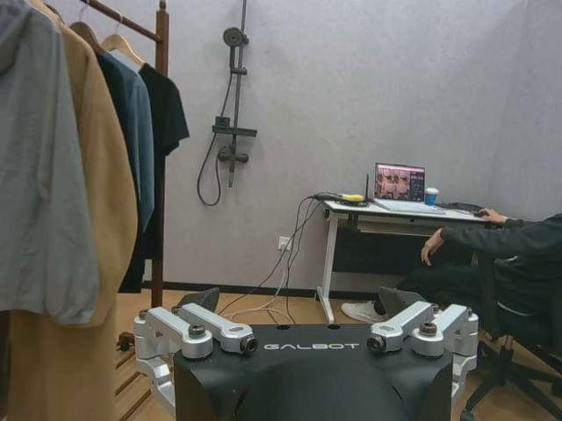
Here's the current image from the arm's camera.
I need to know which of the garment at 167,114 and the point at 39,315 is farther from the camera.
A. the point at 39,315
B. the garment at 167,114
B
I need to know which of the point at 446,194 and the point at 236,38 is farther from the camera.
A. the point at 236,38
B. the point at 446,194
B
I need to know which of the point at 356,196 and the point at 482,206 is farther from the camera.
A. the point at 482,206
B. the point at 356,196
A
